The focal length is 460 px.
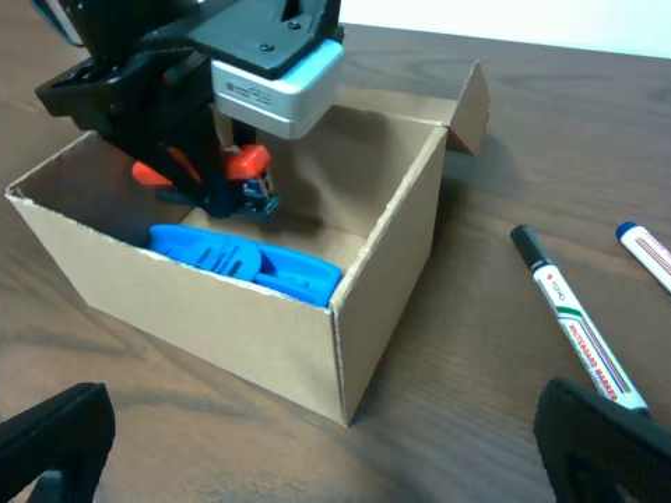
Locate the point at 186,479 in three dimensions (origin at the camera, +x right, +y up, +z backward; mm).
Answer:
(-71, -110, -214)

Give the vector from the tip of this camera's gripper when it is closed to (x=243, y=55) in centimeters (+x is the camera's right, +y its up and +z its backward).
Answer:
(-2.9, 10.5, -6.5)

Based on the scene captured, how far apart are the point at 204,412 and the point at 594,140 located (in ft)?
1.22

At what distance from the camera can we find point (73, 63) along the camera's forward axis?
587 mm

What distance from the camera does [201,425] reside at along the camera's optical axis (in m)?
0.23

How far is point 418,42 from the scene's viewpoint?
55.8cm

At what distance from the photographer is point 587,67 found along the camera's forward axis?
483mm

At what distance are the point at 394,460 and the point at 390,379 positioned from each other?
42mm

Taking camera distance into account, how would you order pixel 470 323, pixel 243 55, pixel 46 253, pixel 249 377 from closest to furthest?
pixel 243 55, pixel 249 377, pixel 470 323, pixel 46 253

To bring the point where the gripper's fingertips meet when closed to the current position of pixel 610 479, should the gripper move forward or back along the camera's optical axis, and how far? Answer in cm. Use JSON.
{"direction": "back", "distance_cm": 2.2}

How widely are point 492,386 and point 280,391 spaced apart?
0.11 m

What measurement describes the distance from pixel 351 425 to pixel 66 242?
0.17 metres

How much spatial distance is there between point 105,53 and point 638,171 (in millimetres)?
374

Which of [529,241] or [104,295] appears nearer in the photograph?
[104,295]

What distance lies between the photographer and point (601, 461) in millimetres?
74

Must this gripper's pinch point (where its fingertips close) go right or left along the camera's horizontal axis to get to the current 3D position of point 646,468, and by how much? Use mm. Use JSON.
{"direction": "right", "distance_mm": 48}

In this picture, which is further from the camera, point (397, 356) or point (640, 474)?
point (397, 356)

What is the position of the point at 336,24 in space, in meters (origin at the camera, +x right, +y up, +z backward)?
(0.000, 0.090, -0.178)

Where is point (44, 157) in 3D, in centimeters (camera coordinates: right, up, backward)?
(-28.4, 9.2, -42.8)

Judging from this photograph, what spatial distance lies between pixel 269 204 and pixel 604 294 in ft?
0.68

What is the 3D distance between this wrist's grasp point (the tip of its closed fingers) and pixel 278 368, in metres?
0.12

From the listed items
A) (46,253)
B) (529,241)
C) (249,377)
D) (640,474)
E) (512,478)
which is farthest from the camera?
(46,253)

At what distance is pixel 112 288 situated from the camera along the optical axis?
0.24 m

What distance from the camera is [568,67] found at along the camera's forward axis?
1.595 feet

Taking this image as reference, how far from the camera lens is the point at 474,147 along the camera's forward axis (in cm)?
29.5

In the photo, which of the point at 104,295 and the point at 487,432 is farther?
the point at 104,295

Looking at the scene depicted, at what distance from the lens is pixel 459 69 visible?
0.50m
